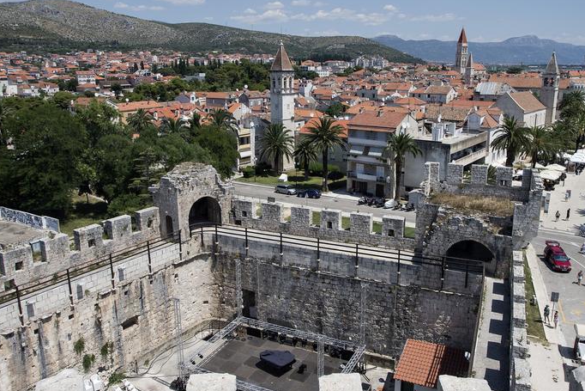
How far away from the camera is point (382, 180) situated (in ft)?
149

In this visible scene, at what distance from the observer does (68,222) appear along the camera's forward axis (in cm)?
3742

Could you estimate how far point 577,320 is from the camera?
1903 cm

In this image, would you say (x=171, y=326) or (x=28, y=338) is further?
(x=171, y=326)

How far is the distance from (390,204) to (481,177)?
20.8 m

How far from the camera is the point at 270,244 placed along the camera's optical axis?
18718 mm

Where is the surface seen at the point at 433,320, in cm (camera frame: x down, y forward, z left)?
(425, 1653, -483)

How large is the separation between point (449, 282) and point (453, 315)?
3.73 ft

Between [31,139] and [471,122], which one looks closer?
[31,139]

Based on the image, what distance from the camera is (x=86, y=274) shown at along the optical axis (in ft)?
53.6

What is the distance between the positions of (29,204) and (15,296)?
25579 mm

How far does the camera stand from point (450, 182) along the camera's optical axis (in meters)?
20.3

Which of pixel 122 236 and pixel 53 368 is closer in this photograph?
pixel 53 368

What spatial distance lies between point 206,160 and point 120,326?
20622 millimetres

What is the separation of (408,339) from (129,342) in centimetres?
976

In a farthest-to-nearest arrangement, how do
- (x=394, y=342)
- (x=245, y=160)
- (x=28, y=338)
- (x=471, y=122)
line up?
(x=245, y=160) > (x=471, y=122) > (x=394, y=342) > (x=28, y=338)

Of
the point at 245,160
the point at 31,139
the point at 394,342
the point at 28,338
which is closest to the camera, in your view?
the point at 28,338

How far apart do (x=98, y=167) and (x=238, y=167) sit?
21304mm

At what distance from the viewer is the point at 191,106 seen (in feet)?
250

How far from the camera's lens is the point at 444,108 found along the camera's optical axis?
58122 mm

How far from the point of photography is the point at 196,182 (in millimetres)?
19492

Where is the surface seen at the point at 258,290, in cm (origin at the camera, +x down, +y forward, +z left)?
(370, 1933, 130)

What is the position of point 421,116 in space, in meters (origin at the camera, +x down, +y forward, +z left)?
(-8.85, 54.27, -14.53)
